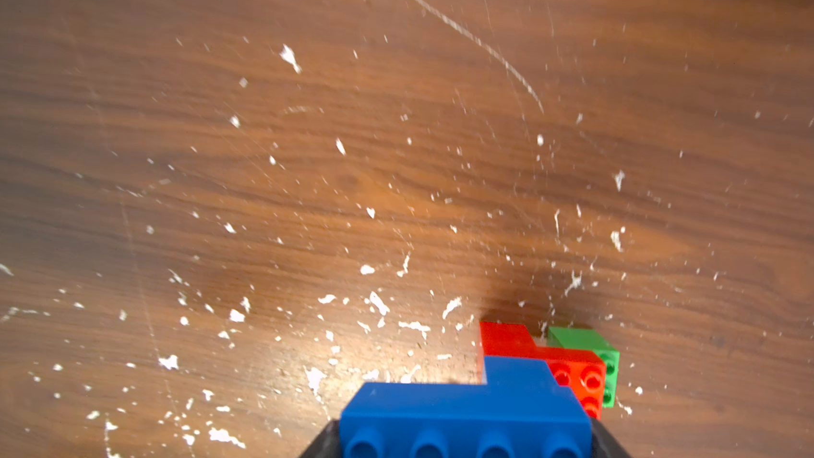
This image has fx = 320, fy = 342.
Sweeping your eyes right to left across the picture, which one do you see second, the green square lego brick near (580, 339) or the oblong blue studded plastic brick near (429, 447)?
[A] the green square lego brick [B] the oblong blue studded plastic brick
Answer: B
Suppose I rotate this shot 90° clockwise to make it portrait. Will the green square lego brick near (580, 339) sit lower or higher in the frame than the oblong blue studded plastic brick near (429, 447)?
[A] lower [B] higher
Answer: A
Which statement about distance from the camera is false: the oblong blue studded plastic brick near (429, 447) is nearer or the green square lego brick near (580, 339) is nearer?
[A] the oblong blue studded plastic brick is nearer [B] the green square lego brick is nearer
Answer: B
